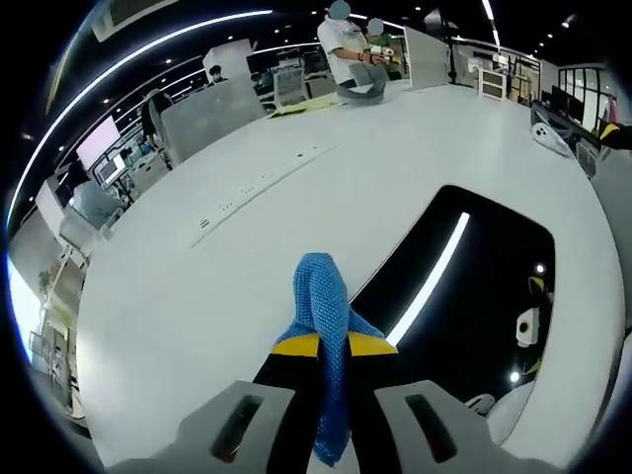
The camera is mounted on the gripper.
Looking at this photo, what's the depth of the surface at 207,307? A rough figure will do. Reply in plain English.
Depth: 0.17 meters.
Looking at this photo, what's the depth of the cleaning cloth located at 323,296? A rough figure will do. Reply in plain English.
Depth: 0.11 meters.
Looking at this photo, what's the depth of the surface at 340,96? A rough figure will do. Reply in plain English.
Depth: 0.57 meters.
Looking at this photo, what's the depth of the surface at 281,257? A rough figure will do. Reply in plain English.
Depth: 0.19 meters.
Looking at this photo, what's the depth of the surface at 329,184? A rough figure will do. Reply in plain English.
Depth: 0.26 meters.
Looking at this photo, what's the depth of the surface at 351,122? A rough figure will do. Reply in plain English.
Depth: 0.44 meters.
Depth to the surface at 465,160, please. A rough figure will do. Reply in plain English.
0.25 meters.
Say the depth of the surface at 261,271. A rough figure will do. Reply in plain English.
Estimated at 0.19 meters.
